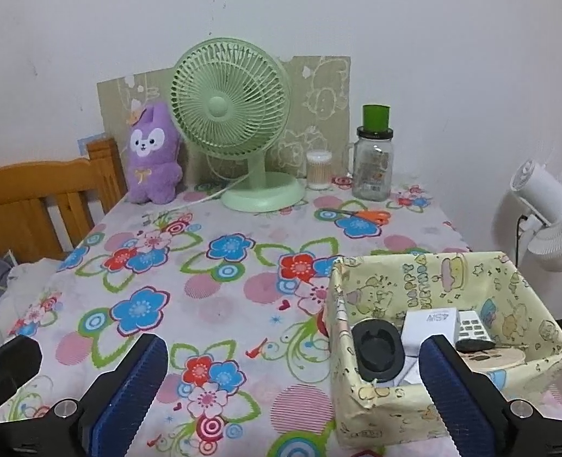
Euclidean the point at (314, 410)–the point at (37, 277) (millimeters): 640
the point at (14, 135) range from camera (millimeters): 723
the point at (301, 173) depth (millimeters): 784
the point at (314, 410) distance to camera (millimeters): 275
